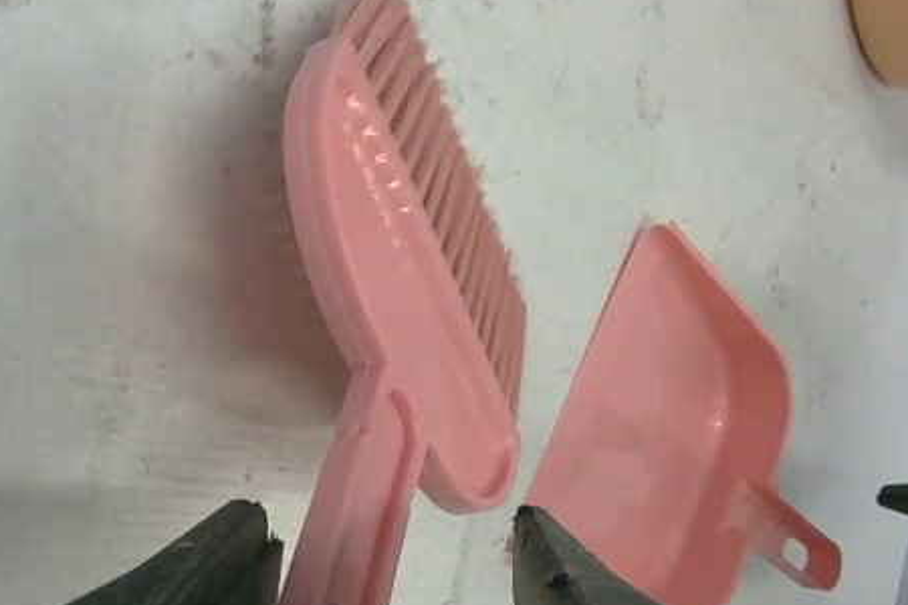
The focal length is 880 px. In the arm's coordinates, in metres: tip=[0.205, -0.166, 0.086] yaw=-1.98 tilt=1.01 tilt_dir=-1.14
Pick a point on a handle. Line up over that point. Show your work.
Handle: pixel (337, 585)
Where the gripper would land: (143, 442)
Gap right in the picture ≈ -0.019 m (measured parallel to the ground, though from here the point appears right of the landing spot)
Gap up in the picture ≈ -0.003 m
Picture right, in the arm's axes = (cos(yaw), sin(yaw)) = (cos(-1.98), sin(-1.98)) = (-0.398, -0.917)
Picture up, in the arm's axes = (-sin(yaw), cos(yaw)) = (0.917, -0.398)
Move = gap right × picture right + gap up × picture up = -0.019 × (-0.398, -0.917) + (-0.003) × (0.917, -0.398) = (0.005, 0.019) m
New position = tip + move = (0.205, -0.166) + (0.005, 0.019) = (0.210, -0.147) m
Distance to move = √(0.005² + 0.019²) = 0.01965 m
Lined up to begin with (within 0.02 m)? 0.01965 < 0.02, so yes
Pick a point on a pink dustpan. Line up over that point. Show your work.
Pink dustpan: pixel (658, 464)
Where the gripper would land: (143, 442)
Gap right in the picture ≈ 0.242 m
Gap up in the picture ≈ -0.049 m
Picture right, in the arm's axes = (cos(yaw), sin(yaw)) = (cos(-1.98), sin(-1.98)) = (-0.398, -0.917)
Picture up, in the arm's axes = (-sin(yaw), cos(yaw)) = (0.917, -0.398)
Move = gap right × picture right + gap up × picture up = 0.242 × (-0.398, -0.917) + (-0.049) × (0.917, -0.398) = (-0.141, -0.202) m
New position = tip + move = (0.205, -0.166) + (-0.141, -0.202) = (0.064, -0.368) m
Distance to move = √((-0.141)² + (-0.202)²) = 0.246 m
Lined up to begin with (within 0.02 m)? 0.246 ≥ 0.02, so no
